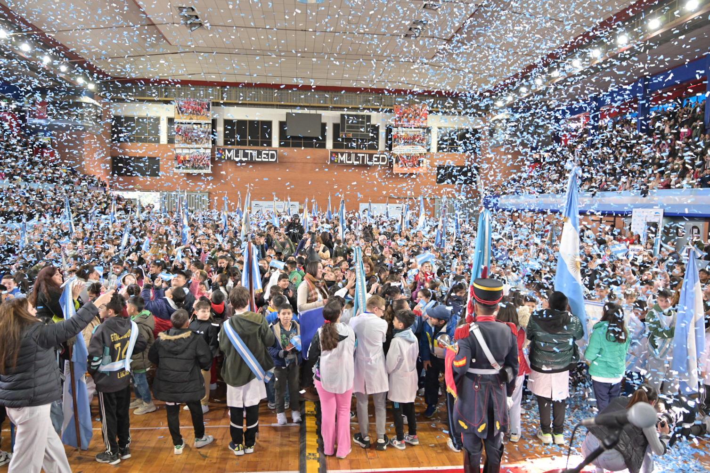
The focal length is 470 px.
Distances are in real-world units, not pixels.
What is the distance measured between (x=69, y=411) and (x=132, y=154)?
75.6ft

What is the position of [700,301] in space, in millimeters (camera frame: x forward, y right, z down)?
(4273, 3164, 598)

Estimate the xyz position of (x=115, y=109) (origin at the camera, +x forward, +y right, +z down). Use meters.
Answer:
(24.34, -12.49, -6.65)

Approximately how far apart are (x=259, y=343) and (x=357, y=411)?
45.8 inches

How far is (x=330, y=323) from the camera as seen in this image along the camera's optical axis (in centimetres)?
401

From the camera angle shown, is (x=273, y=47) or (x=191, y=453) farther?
(x=273, y=47)

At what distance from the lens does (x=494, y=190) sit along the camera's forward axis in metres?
24.5

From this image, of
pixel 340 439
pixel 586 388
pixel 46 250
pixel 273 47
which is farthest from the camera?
pixel 273 47

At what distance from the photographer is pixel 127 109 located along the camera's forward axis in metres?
24.5

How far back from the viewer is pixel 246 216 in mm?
7289

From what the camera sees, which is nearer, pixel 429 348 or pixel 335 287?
pixel 429 348

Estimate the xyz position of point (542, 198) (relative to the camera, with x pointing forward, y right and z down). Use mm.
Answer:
(17141, 6892, -1411)

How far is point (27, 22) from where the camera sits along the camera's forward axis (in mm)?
14844

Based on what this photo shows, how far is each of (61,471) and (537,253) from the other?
983 cm

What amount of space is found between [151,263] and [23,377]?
14.3ft

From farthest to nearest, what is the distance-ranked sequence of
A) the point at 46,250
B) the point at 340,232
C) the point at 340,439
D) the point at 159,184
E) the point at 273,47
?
the point at 159,184 → the point at 273,47 → the point at 340,232 → the point at 46,250 → the point at 340,439

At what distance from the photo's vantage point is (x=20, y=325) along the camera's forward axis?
3.13 meters

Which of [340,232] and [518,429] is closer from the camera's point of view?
[518,429]

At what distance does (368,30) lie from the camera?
15.1 m

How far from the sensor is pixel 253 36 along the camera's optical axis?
1597 cm

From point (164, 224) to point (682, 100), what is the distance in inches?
677

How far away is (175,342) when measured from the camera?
407 centimetres

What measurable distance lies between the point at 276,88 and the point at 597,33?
630 inches
